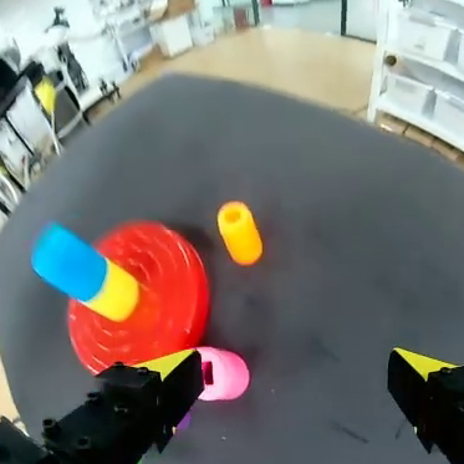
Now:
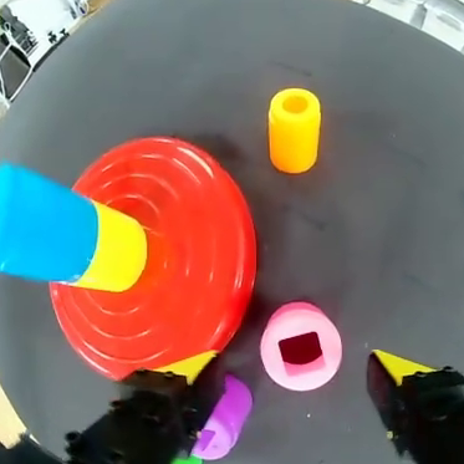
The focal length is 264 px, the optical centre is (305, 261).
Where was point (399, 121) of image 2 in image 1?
[337, 218]
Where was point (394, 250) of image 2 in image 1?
[310, 324]
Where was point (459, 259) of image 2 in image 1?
[373, 335]
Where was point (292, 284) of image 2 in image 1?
[229, 340]
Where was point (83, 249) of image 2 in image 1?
[96, 285]
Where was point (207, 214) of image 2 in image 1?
[177, 282]
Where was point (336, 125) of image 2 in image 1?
[283, 224]
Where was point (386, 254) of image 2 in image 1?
[303, 326]
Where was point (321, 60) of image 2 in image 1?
[285, 166]
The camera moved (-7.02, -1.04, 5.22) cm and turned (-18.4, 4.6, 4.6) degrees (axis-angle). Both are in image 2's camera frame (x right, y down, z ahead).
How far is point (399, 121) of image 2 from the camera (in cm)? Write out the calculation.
Match in image 1: (337, 218)
Lens distortion: too large to triangulate
Estimated depth ≈ 17.9 cm
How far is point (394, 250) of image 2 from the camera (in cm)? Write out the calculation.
Match in image 1: (310, 324)
Lens distortion: small
Without the rotation = (310, 324) rotated by (18.4, -4.6, -4.6) degrees = (290, 238)
Shift in x = 290 - 394 = -104 px
Pixels from centre = 290 - 305 = -15 px
Depth = (focal length * move right - pixels from centre * move ahead) / shift = (264 * (-7.02) - (-15) * 5.22) / (-104) = (-1853.28 - (-78.3)) / (-104) = -1774.98 / (-104) = 17.1 cm
